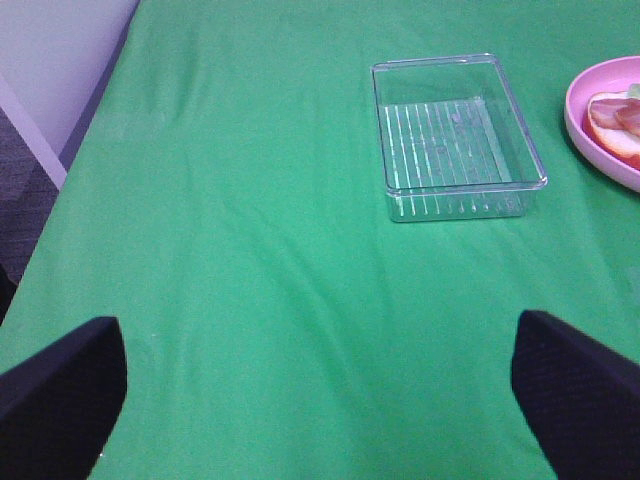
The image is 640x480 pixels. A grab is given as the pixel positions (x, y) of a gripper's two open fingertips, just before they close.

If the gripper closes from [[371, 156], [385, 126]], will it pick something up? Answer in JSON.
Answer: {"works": false, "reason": "finger_hits_object"}

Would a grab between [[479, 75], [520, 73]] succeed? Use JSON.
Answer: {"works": false, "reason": "finger_hits_object"}

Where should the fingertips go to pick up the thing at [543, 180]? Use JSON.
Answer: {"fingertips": [[486, 125], [532, 126]]}

